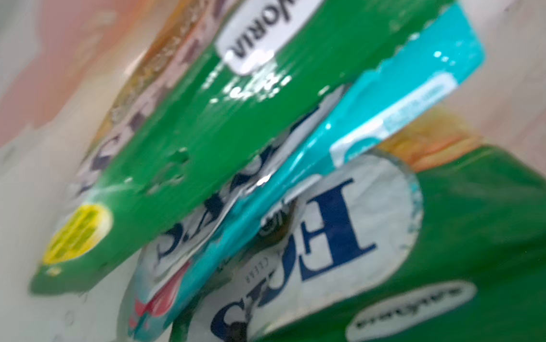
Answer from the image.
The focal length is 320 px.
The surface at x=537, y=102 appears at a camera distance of 171 millimeters.
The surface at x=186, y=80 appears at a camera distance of 73 millimeters.
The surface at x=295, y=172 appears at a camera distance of 88 millimeters.
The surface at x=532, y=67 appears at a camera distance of 173 millimeters.
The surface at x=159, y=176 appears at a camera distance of 83 millimeters.
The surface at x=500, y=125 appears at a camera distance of 177 millimeters.
